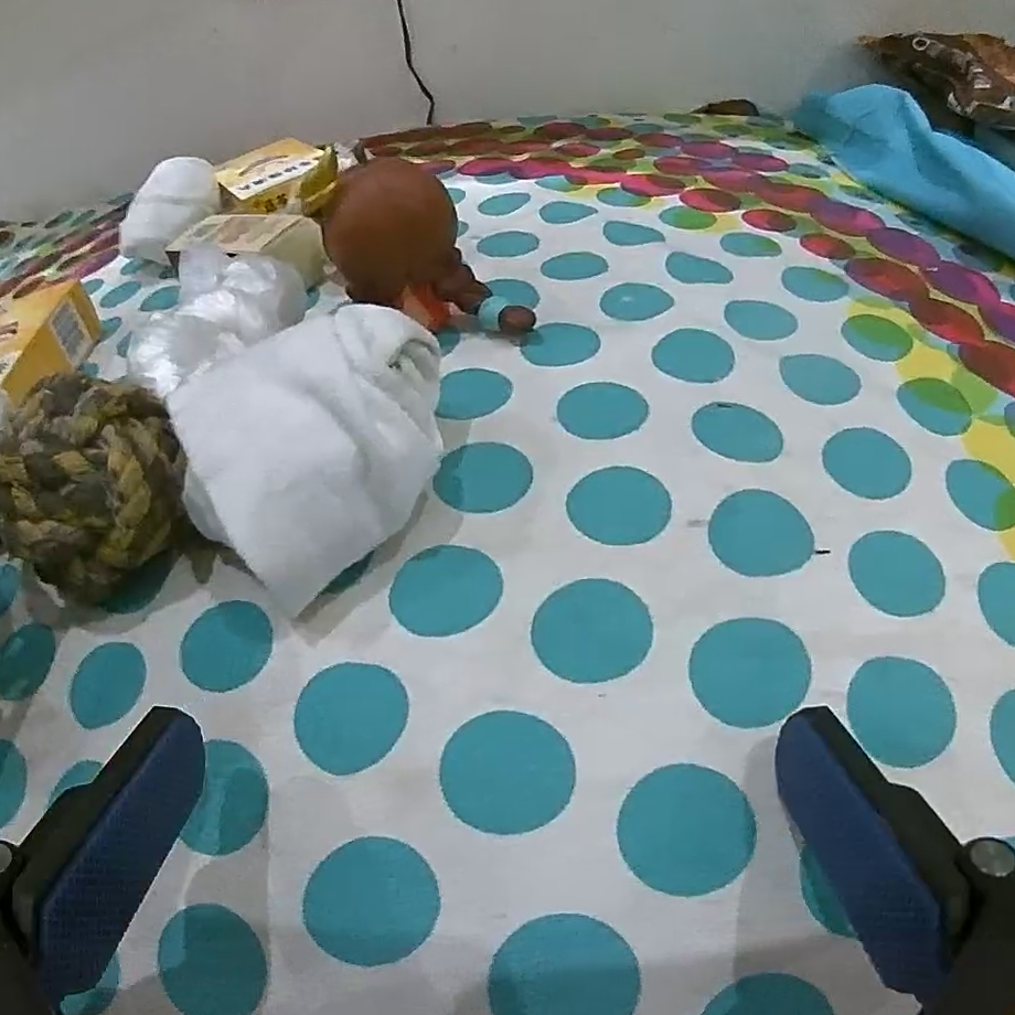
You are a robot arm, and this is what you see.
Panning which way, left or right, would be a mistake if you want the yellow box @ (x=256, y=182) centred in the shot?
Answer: right
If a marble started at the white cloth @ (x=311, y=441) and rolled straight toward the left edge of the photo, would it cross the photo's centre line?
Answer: no
